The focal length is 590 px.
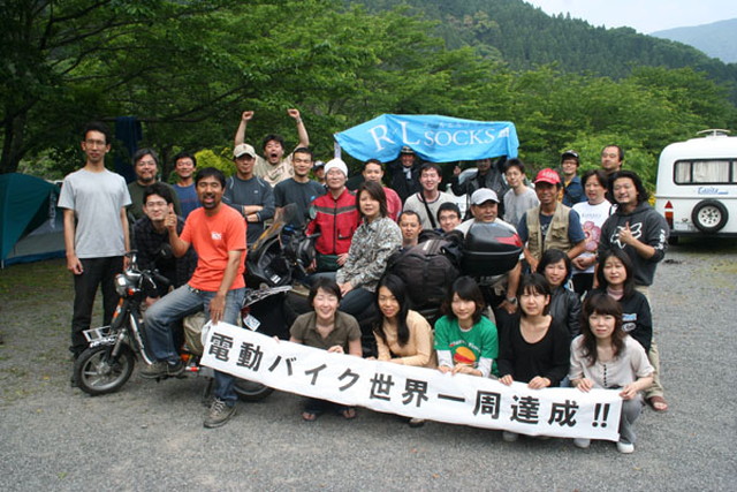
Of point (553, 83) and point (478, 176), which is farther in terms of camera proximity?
point (553, 83)

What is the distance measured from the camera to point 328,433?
12.7 feet

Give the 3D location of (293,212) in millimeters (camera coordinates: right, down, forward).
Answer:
(-601, -266, 4688)

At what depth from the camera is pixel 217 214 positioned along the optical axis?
4188 mm

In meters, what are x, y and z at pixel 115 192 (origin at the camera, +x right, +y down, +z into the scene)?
(-2.11, -0.44, 4.92)

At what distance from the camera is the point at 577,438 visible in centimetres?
365

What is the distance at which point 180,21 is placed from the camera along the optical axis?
359 inches

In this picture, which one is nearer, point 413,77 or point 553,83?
point 413,77

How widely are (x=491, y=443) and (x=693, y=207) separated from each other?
35.0ft

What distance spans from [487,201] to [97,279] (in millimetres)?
3248

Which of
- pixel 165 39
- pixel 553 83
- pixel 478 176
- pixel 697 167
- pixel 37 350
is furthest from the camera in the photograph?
pixel 553 83

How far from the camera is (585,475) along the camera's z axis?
3.31 meters

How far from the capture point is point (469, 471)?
3359 millimetres

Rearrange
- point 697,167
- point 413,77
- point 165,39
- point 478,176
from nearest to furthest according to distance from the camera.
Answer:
point 478,176 < point 165,39 < point 697,167 < point 413,77

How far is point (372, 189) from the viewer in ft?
14.5

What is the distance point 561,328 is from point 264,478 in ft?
6.82

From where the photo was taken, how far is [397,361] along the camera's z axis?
4043mm

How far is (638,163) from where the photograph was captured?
66.4 ft

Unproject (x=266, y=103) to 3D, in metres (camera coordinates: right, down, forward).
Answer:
(-1.63, -2.29, 9.44)

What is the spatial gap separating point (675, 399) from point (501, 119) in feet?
54.0

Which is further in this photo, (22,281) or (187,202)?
(22,281)

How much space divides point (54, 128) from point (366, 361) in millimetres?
8838

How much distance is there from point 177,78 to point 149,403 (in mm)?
8286
